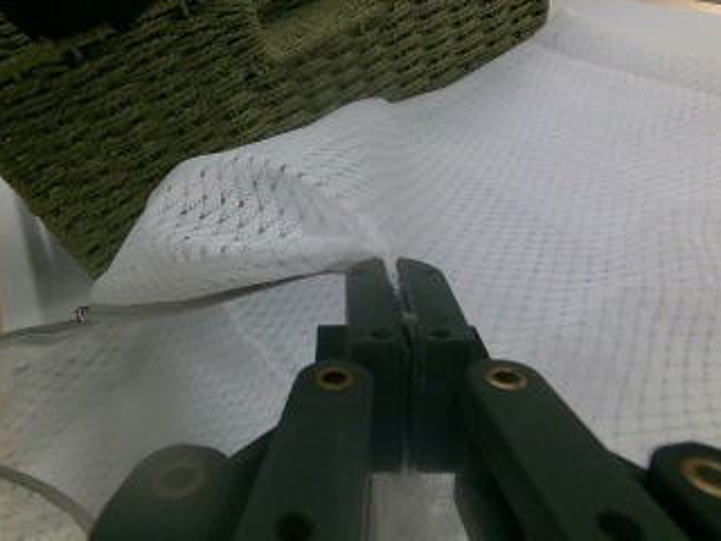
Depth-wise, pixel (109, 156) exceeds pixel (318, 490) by 196 mm.
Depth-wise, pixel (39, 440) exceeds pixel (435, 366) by 127 mm.
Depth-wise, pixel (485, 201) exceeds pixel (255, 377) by 55 mm.
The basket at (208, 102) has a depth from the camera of 264 mm.
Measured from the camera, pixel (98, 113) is 236 mm away.
